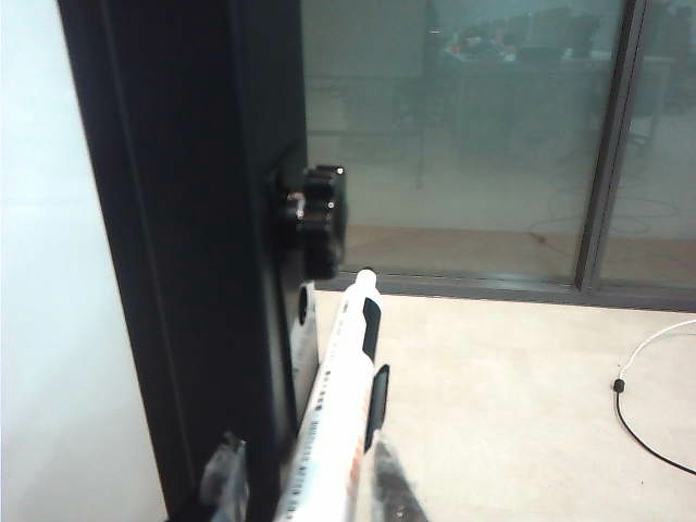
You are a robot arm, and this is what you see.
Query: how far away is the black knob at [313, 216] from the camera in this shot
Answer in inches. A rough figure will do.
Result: ~3 inches.
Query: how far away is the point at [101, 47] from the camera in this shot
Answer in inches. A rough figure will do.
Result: ~3 inches.
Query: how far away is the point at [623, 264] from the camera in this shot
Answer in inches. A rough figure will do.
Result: ~73 inches.
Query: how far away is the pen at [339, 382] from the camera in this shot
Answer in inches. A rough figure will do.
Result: ~5 inches.
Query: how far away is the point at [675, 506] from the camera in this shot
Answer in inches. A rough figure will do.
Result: ~44 inches.
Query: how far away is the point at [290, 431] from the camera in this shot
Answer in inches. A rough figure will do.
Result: ~4 inches.
